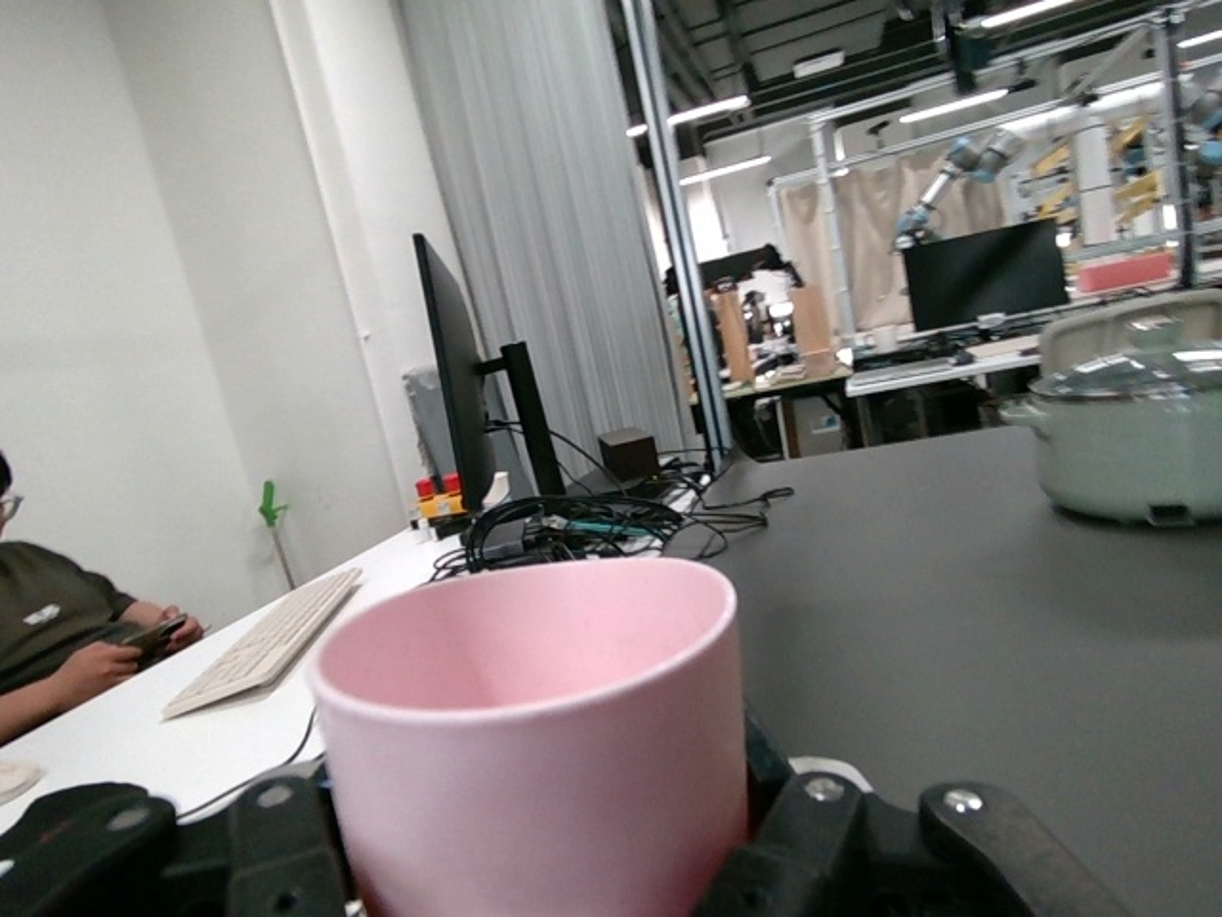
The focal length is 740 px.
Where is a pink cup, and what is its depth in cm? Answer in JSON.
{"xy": [531, 725], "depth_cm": 8.6}
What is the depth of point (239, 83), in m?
2.307
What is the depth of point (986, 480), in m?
1.025
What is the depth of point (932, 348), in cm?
271.3
